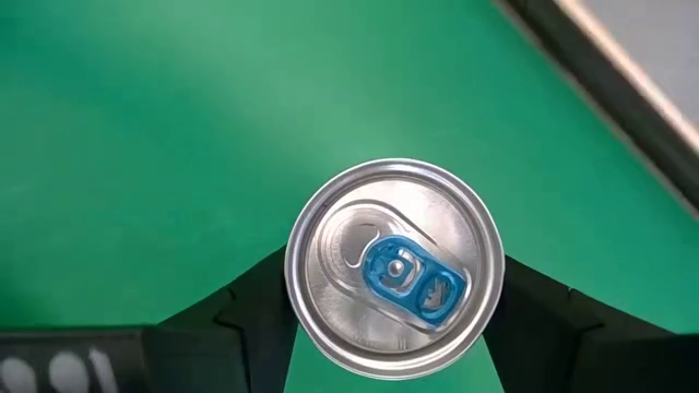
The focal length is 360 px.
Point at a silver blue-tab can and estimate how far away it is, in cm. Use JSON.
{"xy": [394, 263], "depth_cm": 9.0}
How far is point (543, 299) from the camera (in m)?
0.070
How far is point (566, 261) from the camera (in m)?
0.271
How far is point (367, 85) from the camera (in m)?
0.275
